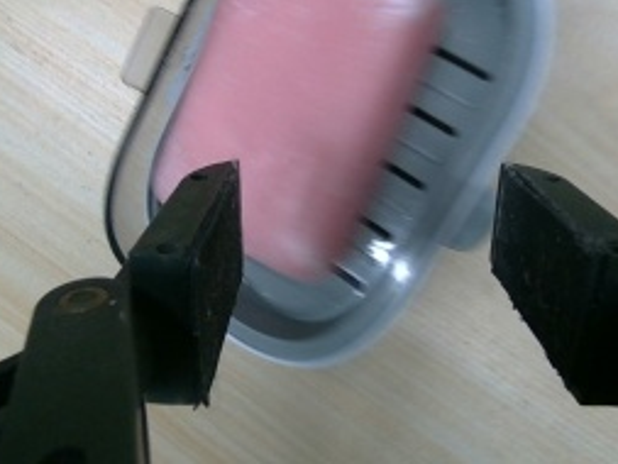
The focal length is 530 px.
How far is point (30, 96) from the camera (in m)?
0.200
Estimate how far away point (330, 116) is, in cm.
15.0
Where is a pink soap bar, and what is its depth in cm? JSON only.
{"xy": [323, 32], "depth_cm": 14.8}
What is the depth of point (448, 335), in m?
0.194
